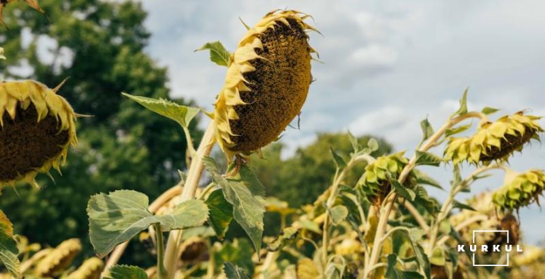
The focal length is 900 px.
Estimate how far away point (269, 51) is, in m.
1.42
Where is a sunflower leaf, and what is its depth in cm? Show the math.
Location: (135, 218)
Edge pixels: (90, 222), (207, 210)
Span in pixels = sqrt((207 - 90)^2 + (222 - 210)^2) = 118 px
Real span ≈ 18.1 cm
Distance from the camera = focal length * real span / span in pixels = 900 * 18.1 / 118 = 138.1 cm
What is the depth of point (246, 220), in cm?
140.8
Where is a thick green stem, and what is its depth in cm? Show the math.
Location: (332, 200)
Edge pixels: (324, 273), (354, 157)
Span in pixels = sqrt((354 - 324)^2 + (273 - 157)^2) = 120 px
Real span ≈ 26.4 cm
Distance from the camera = focal length * real span / span in pixels = 900 * 26.4 / 120 = 198.0 cm
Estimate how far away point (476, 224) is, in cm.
261.1
